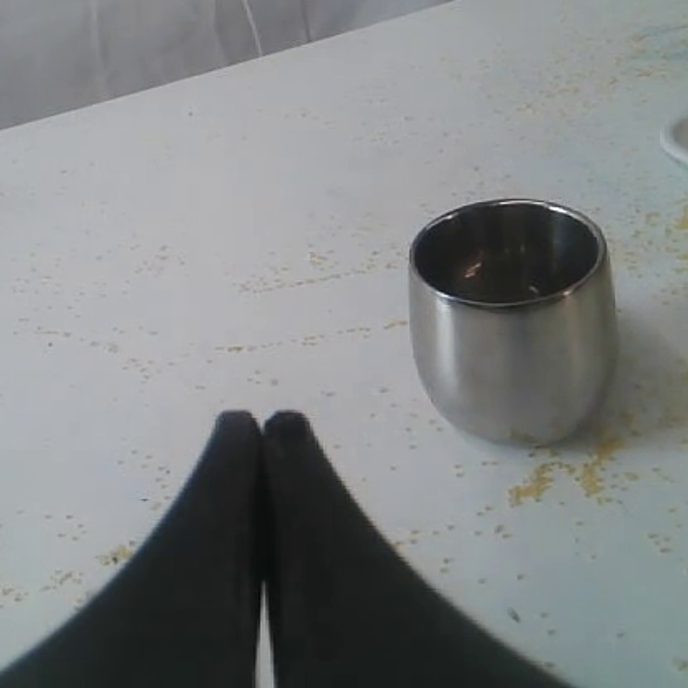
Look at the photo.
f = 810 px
Judging by the image, how wide do you think the small steel cup at [511, 282] is?
1: 3.3 centimetres
2: 15.0 centimetres
3: 7.1 centimetres
4: 31.8 centimetres
3

Give me the depth of the small steel cup at [511, 282].
1: 21.4 centimetres
2: 49.4 centimetres
3: 32.5 centimetres
3

